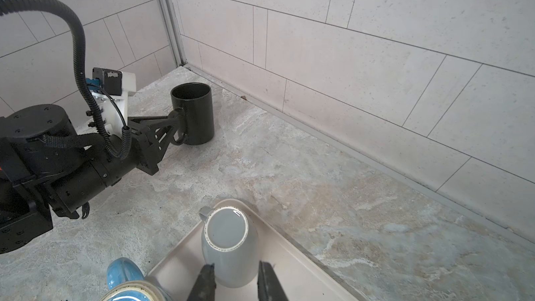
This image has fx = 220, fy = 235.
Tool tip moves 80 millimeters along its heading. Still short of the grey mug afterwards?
yes
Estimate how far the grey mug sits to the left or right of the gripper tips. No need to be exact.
left: 6 millimeters
